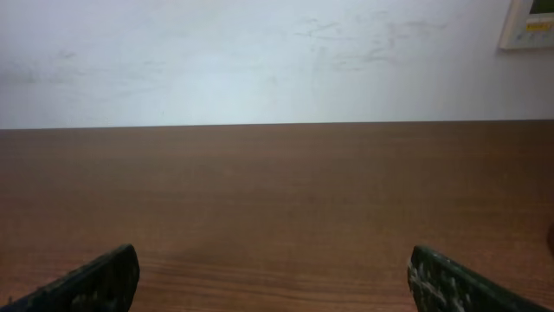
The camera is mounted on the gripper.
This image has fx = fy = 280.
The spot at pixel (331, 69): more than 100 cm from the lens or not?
No
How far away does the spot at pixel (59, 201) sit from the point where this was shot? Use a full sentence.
The estimated depth of the spot at pixel (59, 201) from the camera is 43.2 cm.
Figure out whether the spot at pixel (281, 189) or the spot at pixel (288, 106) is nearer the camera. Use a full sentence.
Comparing the spot at pixel (288, 106) and the spot at pixel (281, 189), the smaller distance from the camera belongs to the spot at pixel (281, 189).
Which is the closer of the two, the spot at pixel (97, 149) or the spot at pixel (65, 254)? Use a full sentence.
Comparing the spot at pixel (97, 149) and the spot at pixel (65, 254), the smaller distance from the camera belongs to the spot at pixel (65, 254).
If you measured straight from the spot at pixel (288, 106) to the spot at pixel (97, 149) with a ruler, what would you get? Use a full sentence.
The spot at pixel (288, 106) and the spot at pixel (97, 149) sit about 41.5 cm from each other.
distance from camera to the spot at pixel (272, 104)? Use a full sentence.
The spot at pixel (272, 104) lies at roughly 62.0 cm from the camera.
